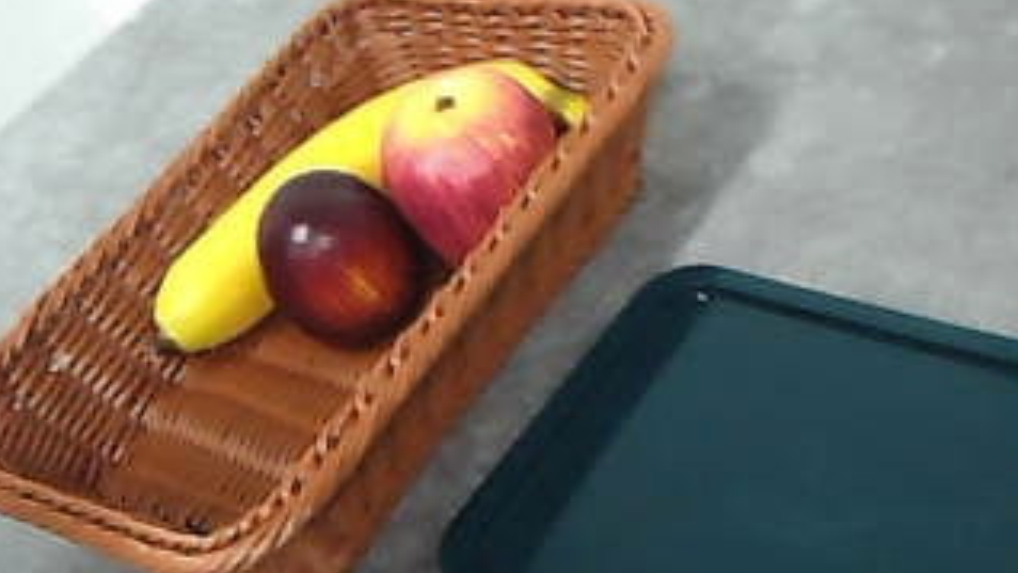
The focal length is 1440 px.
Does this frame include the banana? yes
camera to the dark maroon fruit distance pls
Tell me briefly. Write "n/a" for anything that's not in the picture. Roughly 0.534 m from the viewpoint.
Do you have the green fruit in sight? no
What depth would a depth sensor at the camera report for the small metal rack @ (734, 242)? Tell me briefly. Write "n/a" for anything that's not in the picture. n/a
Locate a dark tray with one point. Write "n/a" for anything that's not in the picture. (920, 555)
